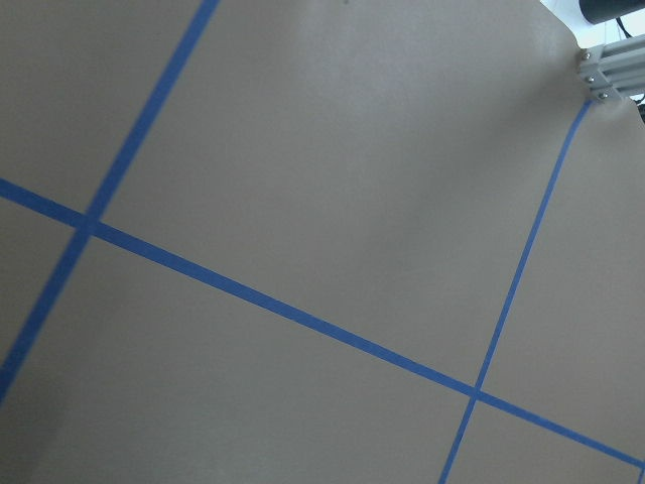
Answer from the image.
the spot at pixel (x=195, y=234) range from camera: 33.6 cm.
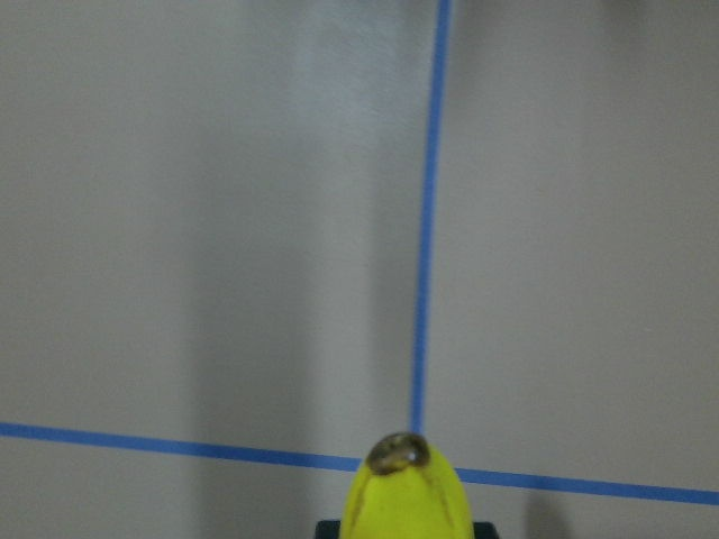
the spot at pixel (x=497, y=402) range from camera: 39.3 cm.
